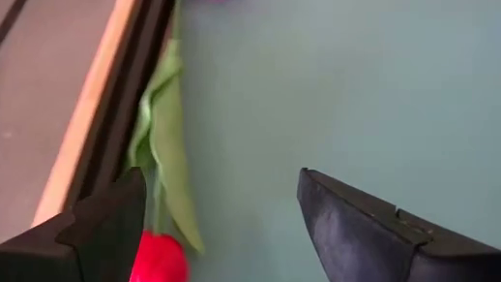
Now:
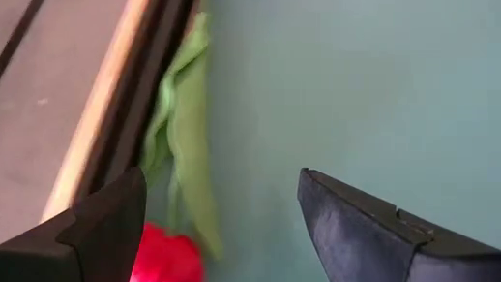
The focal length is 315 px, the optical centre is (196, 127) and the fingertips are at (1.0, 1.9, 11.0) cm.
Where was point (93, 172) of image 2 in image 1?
[79, 189]
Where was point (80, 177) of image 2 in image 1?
[69, 191]
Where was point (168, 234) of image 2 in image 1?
[153, 233]
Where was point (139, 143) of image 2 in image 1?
[122, 159]
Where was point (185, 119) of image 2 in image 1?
[163, 133]
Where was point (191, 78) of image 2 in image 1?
[167, 97]
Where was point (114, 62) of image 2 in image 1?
[95, 86]
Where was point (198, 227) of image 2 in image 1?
[181, 229]
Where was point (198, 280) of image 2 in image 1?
[185, 272]
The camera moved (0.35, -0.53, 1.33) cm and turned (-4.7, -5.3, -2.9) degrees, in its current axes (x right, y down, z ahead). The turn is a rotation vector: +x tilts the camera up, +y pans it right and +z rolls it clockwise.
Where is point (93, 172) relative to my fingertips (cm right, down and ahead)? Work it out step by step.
In image 1: (79, 189)
Lens distortion: small
Without the rotation = (79, 189) rotated by (4.7, 5.3, 2.9) degrees = (110, 156)
Disparity in x = 110 - 93 = 17 px
Pixels from centre = 110 - 196 = -86 px
Depth = (focal length · move right - pixels from centre · move ahead) / disparity = (315 · 0.35 - (-86) · 1.33) / 17 = (110.25 - (-114.38)) / 17 = 224.63 / 17 = 13.2 cm
Right of the camera = (x - centre x) · depth / focal length = (93 - 196) · 13.2 / 315 = -4.3 cm
Down from the camera = (y - centre y) · depth / focal length = (172 - 127) · 13.2 / 315 = 1.9 cm
Offset = (right, down, depth) - fingertips = (-4.3, 1.9, 13.2) - (1.0, 1.9, 11.0) = (-5.3, 0.0, 2.2) cm
Would the fingertips close on that exact spot? no
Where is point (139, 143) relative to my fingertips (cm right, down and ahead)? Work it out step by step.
In image 1: (122, 159)
Lens distortion: small
Without the rotation = (122, 159) rotated by (4.7, 5.3, 2.9) degrees = (152, 130)
Disparity in x = 152 - 139 = 13 px
Pixels from centre = 152 - 196 = -44 px
Depth = (focal length · move right - pixels from centre · move ahead) / disparity = (315 · 0.35 - (-44) · 1.33) / 13 = (110.25 - (-58.52)) / 13 = 168.77 / 13 = 13.0 cm
Right of the camera = (x - centre x) · depth / focal length = (139 - 196) · 13.0 / 315 = -2.4 cm
Down from the camera = (y - centre y) · depth / focal length = (143 - 127) · 13.0 / 315 = 0.7 cm
Offset = (right, down, depth) - fingertips = (-2.4, 0.7, 13.0) - (1.0, 1.9, 11.0) = (-3.4, -1.2, 2.0) cm
Would the fingertips close on that exact spot? no
